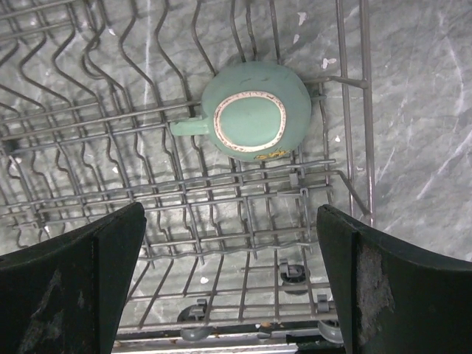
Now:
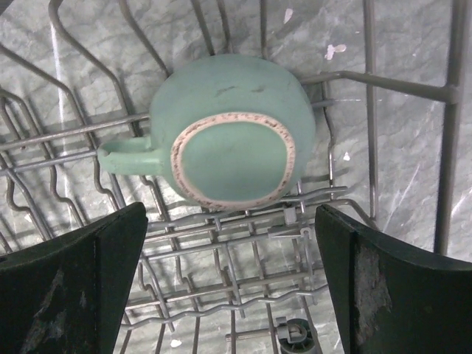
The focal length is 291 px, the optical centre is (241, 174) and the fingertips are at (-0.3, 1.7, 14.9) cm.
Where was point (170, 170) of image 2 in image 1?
[213, 128]
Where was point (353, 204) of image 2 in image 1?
[340, 174]
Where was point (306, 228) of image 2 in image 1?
[304, 188]
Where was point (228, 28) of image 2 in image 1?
[256, 46]
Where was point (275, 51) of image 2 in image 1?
[287, 61]
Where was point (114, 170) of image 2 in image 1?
[181, 132]
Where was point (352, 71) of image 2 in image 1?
[337, 76]
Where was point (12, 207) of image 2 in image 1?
[108, 159]
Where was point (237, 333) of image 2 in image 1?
[249, 267]
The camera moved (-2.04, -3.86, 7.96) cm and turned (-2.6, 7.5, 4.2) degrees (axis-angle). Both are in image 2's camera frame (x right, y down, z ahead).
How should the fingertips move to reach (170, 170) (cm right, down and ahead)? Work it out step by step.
Same point in image 1: (213, 128)
Lens distortion: small
With the camera's turn undone = (213, 128) rotated by (2.6, -7.5, -4.2) degrees = (170, 117)
Parallax in y = 117 - 170 = -53 px
Pixels from centre = 117 - 174 = -57 px
Depth = (focal length * move down - pixels from centre * move ahead) / parallax = (291 * (-3.86) - (-57) * 7.96) / (-53) = (-1123.26 - (-453.72)) / (-53) = -669.54 / (-53) = 12.6 cm
Right of the camera = (x - centre x) * depth / focal length = (170 - 241) * 12.6 / 291 = -3.1 cm
Down from the camera = (y - centre y) * depth / focal length = (170 - 174) * 12.6 / 291 = -0.2 cm
From the fingertips = (right, down, depth) - fingertips = (-3.1, -0.2, 12.6) - (-0.3, 1.7, 14.9) = (-2.8, -1.9, -2.3) cm
Between the fingers? no
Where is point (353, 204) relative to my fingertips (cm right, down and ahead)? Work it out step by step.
Same point in image 1: (340, 174)
Lens distortion: small
With the camera's turn undone = (340, 174) rotated by (2.6, -7.5, -4.2) degrees = (299, 155)
Parallax in x = 299 - 353 = -54 px
Pixels from centre = 299 - 241 = 58 px
Depth = (focal length * move right - pixels from centre * move ahead) / parallax = (291 * (-2.04) - 58 * 7.96) / (-54) = (-593.64 - 461.68) / (-54) = -1055.32 / (-54) = 19.5 cm
Right of the camera = (x - centre x) * depth / focal length = (353 - 241) * 19.5 / 291 = 7.5 cm
Down from the camera = (y - centre y) * depth / focal length = (204 - 174) * 19.5 / 291 = 2.0 cm
From the fingertips = (right, down, depth) - fingertips = (7.5, 2.0, 19.5) - (-0.3, 1.7, 14.9) = (7.8, 0.3, 4.6) cm
Between the fingers? no
